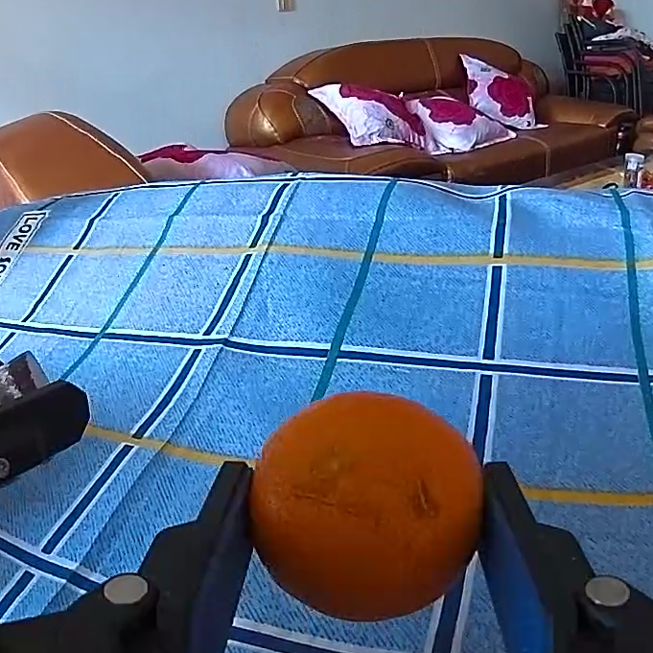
the orange located at column 366, row 487 aperture needed: 0.041 m
the orange located at column 366, row 487 z distance from camera: 0.097 m
